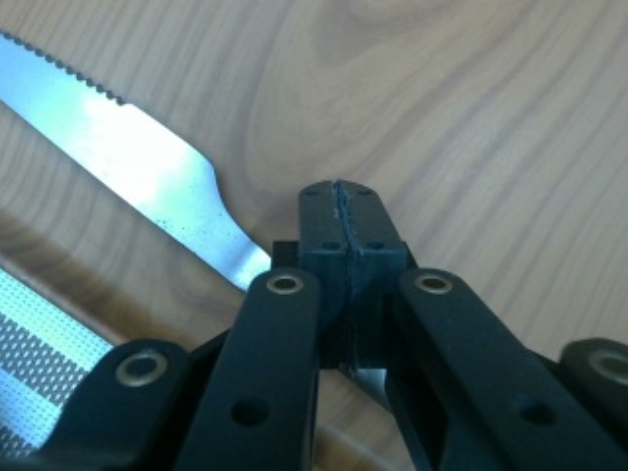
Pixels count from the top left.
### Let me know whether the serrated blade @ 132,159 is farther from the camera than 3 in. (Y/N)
Y

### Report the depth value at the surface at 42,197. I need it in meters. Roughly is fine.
The camera is 0.11 m from the surface at 42,197.

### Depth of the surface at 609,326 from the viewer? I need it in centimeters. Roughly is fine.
Estimated at 11 cm.

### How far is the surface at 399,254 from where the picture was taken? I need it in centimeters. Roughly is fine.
It's 8 cm away.

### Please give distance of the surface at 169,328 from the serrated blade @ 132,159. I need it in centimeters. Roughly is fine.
4 cm

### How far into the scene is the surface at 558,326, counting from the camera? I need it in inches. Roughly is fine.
I'd estimate 4 in.

